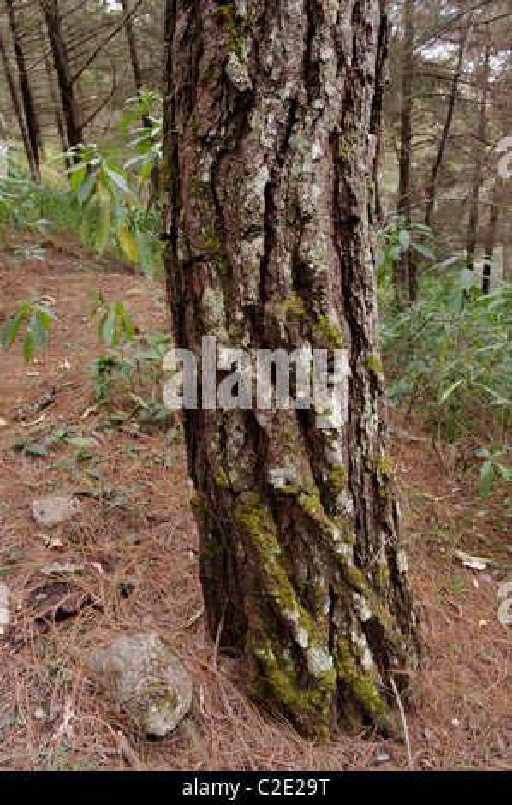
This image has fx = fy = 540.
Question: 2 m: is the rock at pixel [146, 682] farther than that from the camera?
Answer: no

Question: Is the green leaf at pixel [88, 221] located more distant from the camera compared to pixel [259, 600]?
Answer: yes

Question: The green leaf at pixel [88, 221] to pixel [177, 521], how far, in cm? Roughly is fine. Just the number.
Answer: 85

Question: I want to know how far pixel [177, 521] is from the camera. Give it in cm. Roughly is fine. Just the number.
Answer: 160

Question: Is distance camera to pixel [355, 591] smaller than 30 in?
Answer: no

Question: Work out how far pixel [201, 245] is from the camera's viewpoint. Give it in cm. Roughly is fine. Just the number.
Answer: 98

